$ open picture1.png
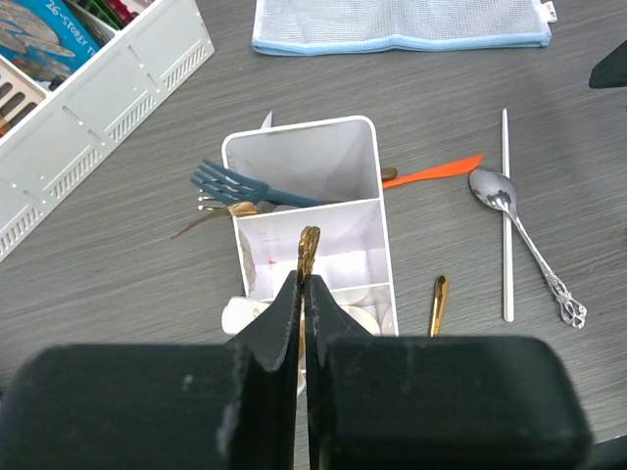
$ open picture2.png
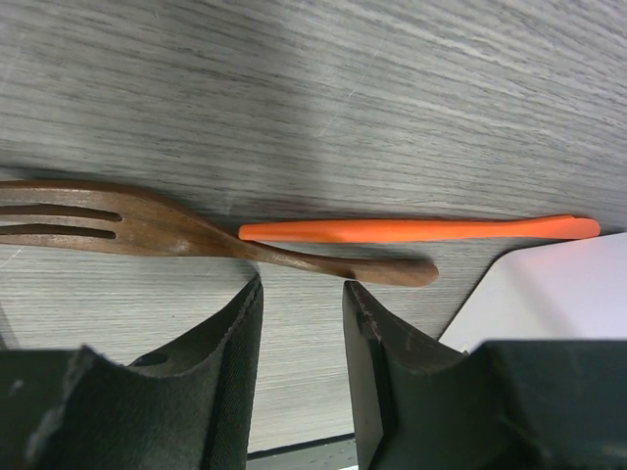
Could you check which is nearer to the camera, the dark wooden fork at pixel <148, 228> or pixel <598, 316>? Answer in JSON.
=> {"answer": "dark wooden fork at pixel <148, 228>"}
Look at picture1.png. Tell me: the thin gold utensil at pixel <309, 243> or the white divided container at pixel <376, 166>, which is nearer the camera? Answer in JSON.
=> {"answer": "thin gold utensil"}
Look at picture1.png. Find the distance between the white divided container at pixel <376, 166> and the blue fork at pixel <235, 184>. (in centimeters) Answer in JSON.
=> {"answer_cm": 8.7}
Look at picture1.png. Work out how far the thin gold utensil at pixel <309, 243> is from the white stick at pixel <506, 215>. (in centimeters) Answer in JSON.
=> {"answer_cm": 26.0}
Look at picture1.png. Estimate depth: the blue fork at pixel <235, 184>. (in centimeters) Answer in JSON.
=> {"answer_cm": 22.6}
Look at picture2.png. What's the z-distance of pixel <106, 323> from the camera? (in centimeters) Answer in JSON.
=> {"answer_cm": 14.2}
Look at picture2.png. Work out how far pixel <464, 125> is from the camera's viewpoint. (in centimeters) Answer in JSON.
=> {"answer_cm": 11.9}
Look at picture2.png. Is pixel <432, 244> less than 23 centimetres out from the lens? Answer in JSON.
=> {"answer": true}
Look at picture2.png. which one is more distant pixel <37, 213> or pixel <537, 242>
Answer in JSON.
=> {"answer": "pixel <537, 242>"}
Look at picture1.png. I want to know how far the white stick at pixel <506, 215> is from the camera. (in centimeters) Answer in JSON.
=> {"answer_cm": 34.6}
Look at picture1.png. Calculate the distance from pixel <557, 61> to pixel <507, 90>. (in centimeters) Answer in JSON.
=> {"answer_cm": 6.6}
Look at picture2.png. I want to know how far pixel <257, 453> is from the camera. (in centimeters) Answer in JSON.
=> {"answer_cm": 33.4}
